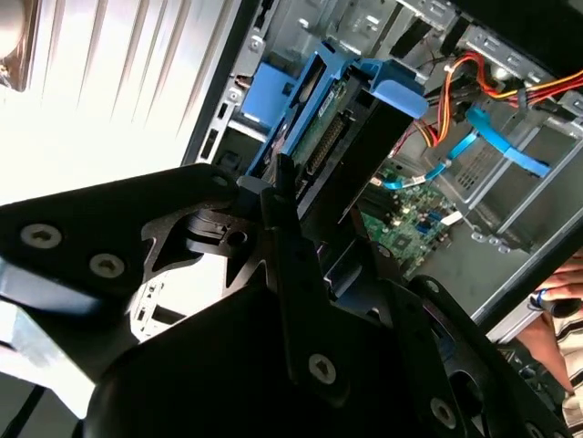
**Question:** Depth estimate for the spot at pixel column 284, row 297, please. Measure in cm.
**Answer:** about 7.7 centimetres

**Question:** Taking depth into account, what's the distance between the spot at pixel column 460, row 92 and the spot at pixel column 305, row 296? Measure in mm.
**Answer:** about 351 millimetres

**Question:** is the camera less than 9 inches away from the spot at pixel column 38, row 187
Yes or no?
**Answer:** no

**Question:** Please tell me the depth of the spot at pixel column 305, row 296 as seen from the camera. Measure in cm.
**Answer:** about 8.1 centimetres

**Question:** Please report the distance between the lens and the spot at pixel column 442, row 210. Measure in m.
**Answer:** about 0.487 metres

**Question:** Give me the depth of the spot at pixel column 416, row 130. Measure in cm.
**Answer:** about 44.0 centimetres

